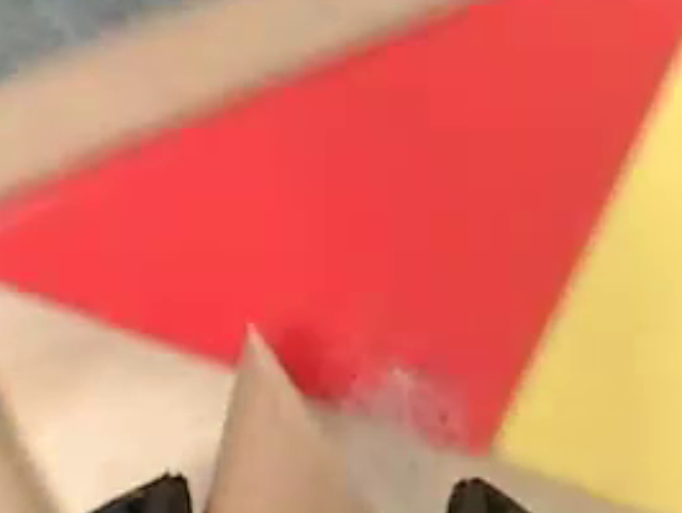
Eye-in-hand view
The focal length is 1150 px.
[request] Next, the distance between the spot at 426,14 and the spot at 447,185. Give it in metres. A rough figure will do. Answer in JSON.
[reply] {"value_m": 0.02}
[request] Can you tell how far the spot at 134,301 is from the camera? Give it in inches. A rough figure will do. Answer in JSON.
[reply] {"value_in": 5}
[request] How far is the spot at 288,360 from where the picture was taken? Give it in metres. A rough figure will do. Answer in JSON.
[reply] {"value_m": 0.13}
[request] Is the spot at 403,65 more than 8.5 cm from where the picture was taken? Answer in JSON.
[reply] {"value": true}
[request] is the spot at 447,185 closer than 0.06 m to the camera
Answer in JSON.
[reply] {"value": false}
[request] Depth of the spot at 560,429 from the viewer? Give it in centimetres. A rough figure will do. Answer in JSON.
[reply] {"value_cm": 14}
